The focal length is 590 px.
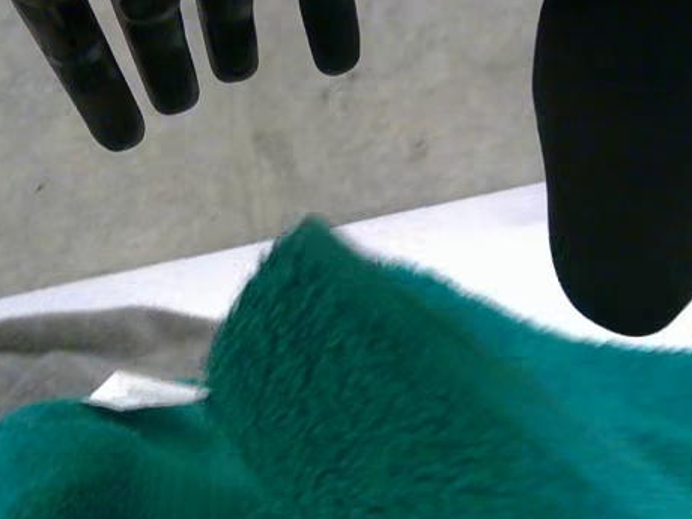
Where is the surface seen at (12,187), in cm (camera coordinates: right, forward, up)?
(-32.2, 55.8, 7.0)

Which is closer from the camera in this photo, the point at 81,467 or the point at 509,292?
the point at 81,467

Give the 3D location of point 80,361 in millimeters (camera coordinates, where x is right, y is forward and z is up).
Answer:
(-157, 345, -60)

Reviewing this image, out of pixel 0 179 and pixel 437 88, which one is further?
pixel 437 88

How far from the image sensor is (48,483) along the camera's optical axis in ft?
0.558

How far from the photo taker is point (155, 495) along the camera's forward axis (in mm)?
185

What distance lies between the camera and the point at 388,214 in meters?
0.721

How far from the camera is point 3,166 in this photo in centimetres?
55.1

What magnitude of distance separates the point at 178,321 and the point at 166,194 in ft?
0.909

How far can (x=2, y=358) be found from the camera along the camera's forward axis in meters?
0.325

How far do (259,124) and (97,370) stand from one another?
0.367 meters

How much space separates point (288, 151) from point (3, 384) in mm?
421

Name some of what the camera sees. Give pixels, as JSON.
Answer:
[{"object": "green towel", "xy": [449, 446]}]

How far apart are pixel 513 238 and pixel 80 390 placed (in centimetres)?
38.4

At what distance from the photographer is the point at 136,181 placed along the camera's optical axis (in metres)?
0.601

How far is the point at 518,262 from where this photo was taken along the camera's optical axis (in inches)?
18.59

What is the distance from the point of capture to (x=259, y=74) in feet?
2.044
